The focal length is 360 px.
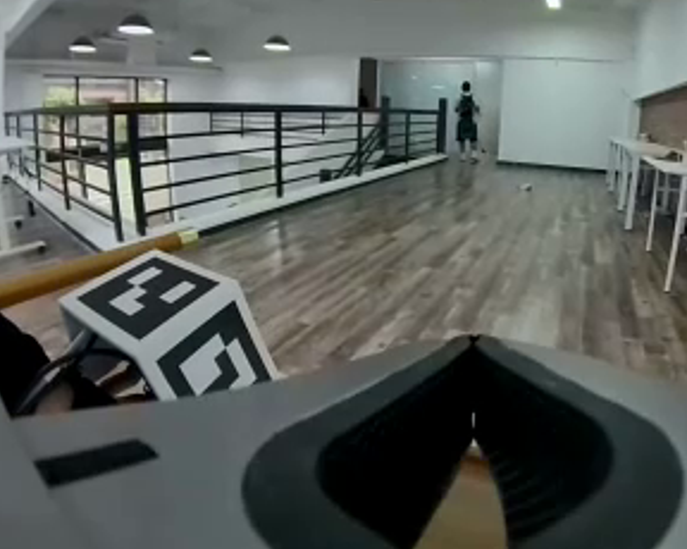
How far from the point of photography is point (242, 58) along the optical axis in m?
5.596

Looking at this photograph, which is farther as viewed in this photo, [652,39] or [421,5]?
[421,5]

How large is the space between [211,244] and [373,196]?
191.6cm

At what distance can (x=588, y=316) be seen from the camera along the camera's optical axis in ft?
5.131

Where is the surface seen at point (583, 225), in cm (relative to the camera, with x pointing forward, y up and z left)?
(276.2, 34.8, -211.6)

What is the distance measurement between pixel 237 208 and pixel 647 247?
3488 mm

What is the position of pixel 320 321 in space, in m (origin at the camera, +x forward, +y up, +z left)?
(1.854, -0.221, 0.109)

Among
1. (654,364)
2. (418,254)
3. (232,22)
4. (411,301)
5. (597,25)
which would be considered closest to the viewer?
(654,364)

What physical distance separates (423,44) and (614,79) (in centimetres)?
315.5

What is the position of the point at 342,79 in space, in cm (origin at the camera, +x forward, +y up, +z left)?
(515.5, 292.4, 16.5)

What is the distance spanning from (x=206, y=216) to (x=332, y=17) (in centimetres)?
430.7

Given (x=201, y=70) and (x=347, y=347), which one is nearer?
(x=347, y=347)

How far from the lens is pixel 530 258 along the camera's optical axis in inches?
89.38

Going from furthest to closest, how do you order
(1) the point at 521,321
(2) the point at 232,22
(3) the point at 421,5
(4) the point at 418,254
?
(2) the point at 232,22 > (3) the point at 421,5 > (4) the point at 418,254 > (1) the point at 521,321

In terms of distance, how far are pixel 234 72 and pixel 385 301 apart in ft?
17.849

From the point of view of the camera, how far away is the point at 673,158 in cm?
164.7

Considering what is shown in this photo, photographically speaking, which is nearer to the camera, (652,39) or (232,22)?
(652,39)

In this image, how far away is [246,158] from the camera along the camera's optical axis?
355.2cm

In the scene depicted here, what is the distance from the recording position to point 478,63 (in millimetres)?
4655

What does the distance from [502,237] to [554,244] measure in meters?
0.423

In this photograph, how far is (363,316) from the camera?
186.0 cm

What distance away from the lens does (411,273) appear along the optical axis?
7.428 ft

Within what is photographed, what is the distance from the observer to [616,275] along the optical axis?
1.869m
